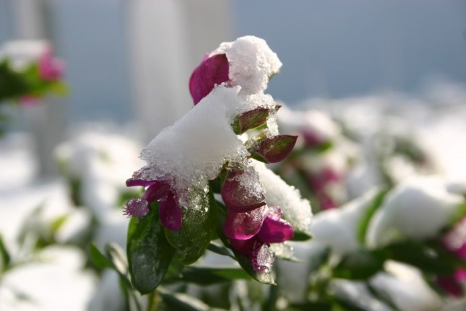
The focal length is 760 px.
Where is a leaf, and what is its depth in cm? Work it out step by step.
Location: (148, 252)
Opposite edges: (148, 292), (152, 209)
Size in pixels = sqrt((152 - 148)^2 + (292 - 209)^2) = 83 px
Actual size ≈ 2.6 cm
Distance = focal length * actual size / size in pixels = 760 * 2.6 / 83 = 23.8 cm
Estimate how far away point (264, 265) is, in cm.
22.6
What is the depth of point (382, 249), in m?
0.352
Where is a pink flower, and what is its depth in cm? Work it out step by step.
Location: (257, 234)
Opposite edges: (223, 229), (290, 238)
Size in pixels = sqrt((290 - 223)^2 + (238 - 229)^2) = 68 px
Actual size ≈ 2.0 cm
Distance = focal length * actual size / size in pixels = 760 * 2.0 / 68 = 22.4 cm
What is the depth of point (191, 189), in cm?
22.2
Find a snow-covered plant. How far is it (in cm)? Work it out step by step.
Location: (216, 177)
Opposite edges: (162, 291), (260, 40)
Size in pixels = sqrt((260 - 162)^2 + (291 - 40)^2) = 269 px
Actual size ≈ 8.1 cm
Distance = focal length * actual size / size in pixels = 760 * 8.1 / 269 = 22.9 cm
